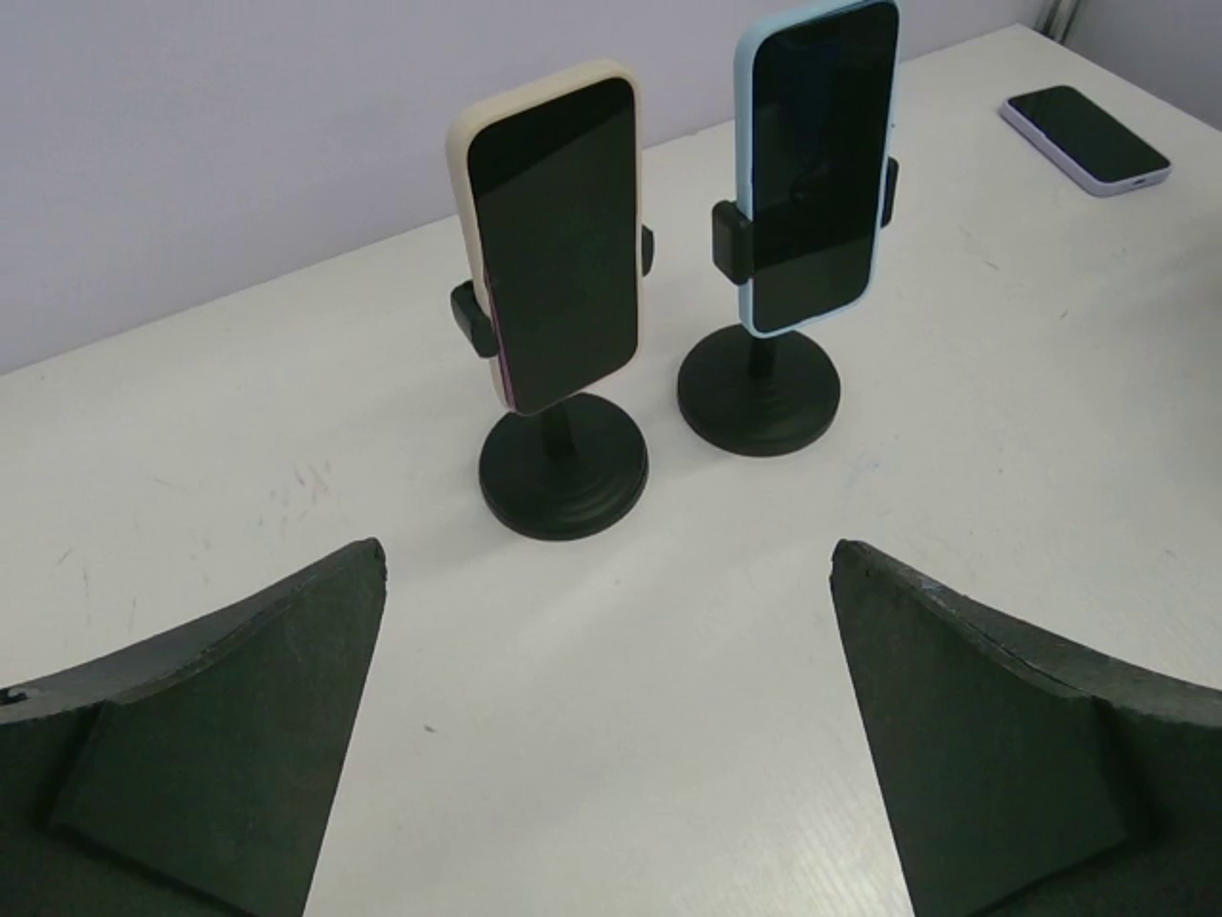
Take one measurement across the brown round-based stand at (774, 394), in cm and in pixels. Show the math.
Physical span: about 11.0 cm
Edge pixels: (678, 382), (839, 403)
Span in the image = sqrt((839 - 678)^2 + (403 - 382)^2) = 162 px
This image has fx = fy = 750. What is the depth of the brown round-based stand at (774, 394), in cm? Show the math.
Depth = focal length * physical span / span in the image = 750 * 11.0 / 162 = 50.9 cm
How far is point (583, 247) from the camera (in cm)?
30.2
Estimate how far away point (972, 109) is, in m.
0.706
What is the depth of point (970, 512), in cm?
46.1
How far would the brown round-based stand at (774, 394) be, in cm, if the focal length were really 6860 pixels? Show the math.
Depth = focal length * physical span / span in the image = 6860 * 11.0 / 162 = 465.8 cm
